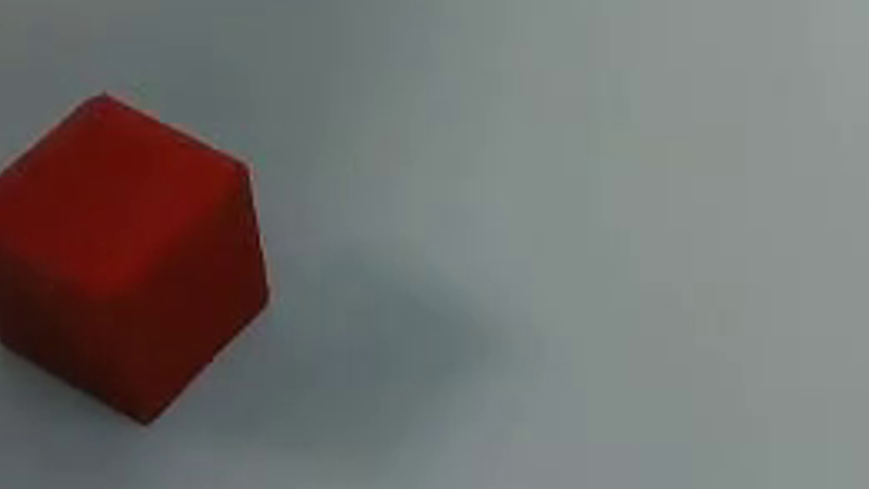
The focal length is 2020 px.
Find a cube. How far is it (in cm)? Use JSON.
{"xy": [121, 257], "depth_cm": 46.2}
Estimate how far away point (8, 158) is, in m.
0.559
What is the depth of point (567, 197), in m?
0.541
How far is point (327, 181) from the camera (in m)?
0.548
